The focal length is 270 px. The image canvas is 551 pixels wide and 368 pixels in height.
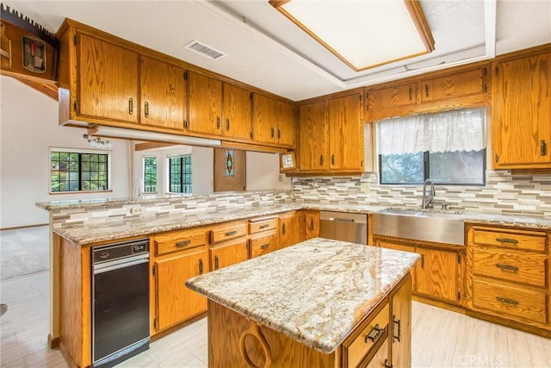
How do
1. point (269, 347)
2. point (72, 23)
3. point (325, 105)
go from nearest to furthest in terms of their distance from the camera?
point (269, 347) < point (72, 23) < point (325, 105)

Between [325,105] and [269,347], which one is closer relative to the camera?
[269,347]

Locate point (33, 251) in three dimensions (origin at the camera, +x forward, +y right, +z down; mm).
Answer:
(4875, -4376, 1212)

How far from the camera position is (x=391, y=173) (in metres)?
3.60

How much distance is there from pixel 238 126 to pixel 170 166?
559cm

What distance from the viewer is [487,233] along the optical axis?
2385mm

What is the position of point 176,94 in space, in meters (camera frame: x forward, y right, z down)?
(2.58, -0.95, -0.86)

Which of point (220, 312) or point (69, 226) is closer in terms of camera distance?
point (220, 312)

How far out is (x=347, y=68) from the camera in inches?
113

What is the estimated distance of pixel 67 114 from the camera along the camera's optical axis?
2016mm

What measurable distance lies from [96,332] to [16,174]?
7.28 meters

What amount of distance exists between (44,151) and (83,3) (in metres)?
7.18

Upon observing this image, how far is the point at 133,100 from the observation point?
2.29m

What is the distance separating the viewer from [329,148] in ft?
12.3

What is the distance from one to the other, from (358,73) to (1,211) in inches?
334

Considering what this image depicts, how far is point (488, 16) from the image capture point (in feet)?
5.77

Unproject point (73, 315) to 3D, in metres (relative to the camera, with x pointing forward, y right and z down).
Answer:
(1.86, -1.39, 0.91)

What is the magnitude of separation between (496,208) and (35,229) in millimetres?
9151

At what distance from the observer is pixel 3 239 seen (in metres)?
5.71

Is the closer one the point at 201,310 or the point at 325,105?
the point at 201,310

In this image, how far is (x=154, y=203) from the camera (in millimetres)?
2680

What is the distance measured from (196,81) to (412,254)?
2.47 meters

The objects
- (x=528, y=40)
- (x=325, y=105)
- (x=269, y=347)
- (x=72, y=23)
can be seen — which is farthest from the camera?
(x=325, y=105)
